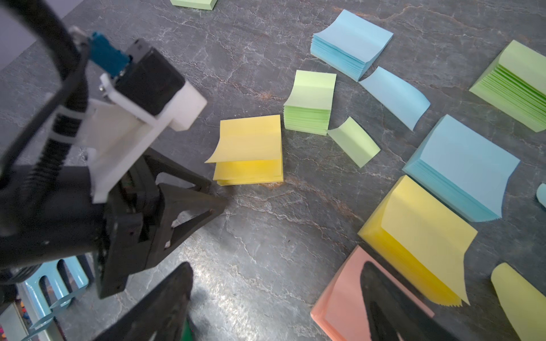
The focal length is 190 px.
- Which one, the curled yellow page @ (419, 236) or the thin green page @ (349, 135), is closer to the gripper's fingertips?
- the curled yellow page
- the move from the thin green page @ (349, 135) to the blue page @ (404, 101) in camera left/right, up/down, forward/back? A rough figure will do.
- right by 7cm, up by 4cm and back by 0cm
